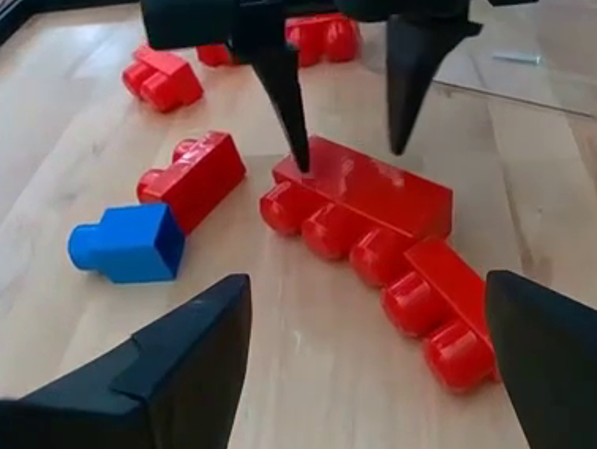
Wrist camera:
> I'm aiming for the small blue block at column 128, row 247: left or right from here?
Hmm, left.
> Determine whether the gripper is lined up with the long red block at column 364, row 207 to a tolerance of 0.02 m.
nope
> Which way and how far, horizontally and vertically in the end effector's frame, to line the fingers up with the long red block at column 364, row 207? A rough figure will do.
You'd move 1 cm right and 3 cm down.
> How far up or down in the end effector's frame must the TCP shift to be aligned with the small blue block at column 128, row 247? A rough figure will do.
Shift 5 cm down.
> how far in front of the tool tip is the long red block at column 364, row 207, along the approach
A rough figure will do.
15 cm from the fingertips.
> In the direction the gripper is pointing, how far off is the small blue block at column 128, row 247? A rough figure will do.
The small blue block at column 128, row 247: 15 cm.
